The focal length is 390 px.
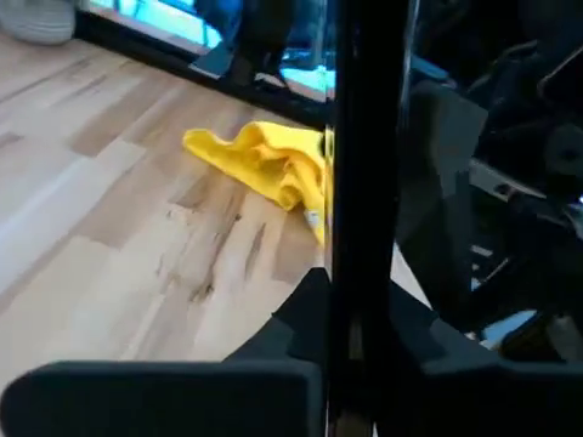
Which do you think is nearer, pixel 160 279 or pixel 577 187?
pixel 577 187

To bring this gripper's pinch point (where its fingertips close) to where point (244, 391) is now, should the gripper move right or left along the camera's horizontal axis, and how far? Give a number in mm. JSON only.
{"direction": "left", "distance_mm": 19}

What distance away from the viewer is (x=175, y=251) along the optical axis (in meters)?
0.387

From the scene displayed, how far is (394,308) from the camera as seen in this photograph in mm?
79

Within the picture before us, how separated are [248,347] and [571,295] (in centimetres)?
13.9

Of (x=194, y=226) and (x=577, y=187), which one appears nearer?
(x=577, y=187)

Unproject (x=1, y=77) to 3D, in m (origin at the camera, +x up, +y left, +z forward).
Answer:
(0.173, 0.353, 0.491)

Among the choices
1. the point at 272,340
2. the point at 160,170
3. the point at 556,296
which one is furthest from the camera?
the point at 160,170

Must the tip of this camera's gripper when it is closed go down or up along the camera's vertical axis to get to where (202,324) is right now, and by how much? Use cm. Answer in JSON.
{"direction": "down", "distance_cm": 7.1}

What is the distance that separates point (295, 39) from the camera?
59.1 centimetres

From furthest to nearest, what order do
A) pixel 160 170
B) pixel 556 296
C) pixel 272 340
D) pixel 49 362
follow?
1. pixel 160 170
2. pixel 49 362
3. pixel 556 296
4. pixel 272 340

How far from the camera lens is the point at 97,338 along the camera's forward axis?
29.7cm

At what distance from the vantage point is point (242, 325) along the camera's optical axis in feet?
1.152

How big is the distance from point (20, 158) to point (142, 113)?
0.169 metres

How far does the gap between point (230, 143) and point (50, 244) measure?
0.225 m

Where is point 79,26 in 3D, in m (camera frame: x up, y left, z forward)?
(0.295, 0.325, 0.615)

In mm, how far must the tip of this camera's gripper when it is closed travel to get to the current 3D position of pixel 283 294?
296

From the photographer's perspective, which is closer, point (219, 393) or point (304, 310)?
point (219, 393)

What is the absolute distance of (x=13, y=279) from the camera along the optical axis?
1.009 ft

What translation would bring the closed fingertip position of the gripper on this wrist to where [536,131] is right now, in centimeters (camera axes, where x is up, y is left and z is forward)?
(5.9, -9.5, 6.2)

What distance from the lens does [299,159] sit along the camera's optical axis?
1.517 feet

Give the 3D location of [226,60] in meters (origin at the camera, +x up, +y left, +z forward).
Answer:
(0.264, 0.108, 0.660)

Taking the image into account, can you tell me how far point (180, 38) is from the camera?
0.721m

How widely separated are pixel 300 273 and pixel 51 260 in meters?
0.232

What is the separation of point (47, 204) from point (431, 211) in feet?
1.189

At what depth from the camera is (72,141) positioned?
449mm

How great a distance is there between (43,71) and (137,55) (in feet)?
0.487
